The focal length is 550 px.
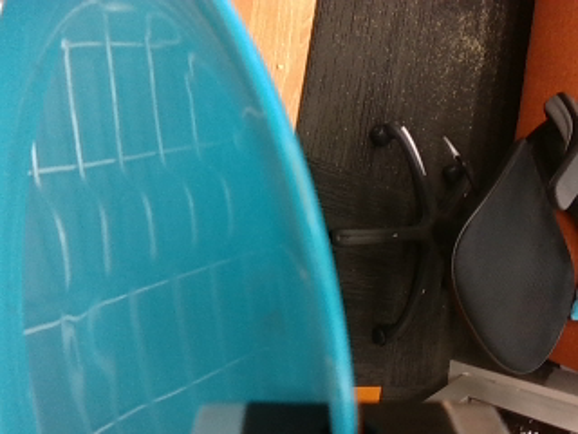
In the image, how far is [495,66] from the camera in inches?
77.97

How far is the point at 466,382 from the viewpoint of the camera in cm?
181.9

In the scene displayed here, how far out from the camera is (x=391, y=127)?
154.7cm

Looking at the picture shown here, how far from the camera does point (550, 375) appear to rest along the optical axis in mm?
2101

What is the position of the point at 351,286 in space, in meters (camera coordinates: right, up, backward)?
(0.149, -0.199, -1.555)

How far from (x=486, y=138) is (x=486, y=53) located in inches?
11.68

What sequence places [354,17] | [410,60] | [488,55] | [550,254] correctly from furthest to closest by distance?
[488,55] → [410,60] → [354,17] → [550,254]

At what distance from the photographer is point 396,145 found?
65.42 inches

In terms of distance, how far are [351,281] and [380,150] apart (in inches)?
15.38

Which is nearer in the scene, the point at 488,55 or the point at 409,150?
the point at 409,150

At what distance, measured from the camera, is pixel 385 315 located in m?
1.649

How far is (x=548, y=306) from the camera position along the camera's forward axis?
4.575ft

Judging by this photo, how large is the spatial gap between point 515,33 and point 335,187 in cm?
106.1

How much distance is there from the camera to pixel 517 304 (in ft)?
4.305

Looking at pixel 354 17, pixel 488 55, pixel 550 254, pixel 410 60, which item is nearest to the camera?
pixel 550 254

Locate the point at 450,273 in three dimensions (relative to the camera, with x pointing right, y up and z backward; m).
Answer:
(0.323, -0.123, -1.176)

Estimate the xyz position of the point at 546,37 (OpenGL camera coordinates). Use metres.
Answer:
(0.789, 0.569, -1.772)

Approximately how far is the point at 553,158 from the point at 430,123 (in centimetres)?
44.6

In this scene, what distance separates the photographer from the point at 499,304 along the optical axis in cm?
126.9

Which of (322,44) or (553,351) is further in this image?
(553,351)

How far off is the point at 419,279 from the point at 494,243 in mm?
360

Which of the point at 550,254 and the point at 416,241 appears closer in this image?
the point at 550,254

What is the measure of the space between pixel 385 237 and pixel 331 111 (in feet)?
1.219
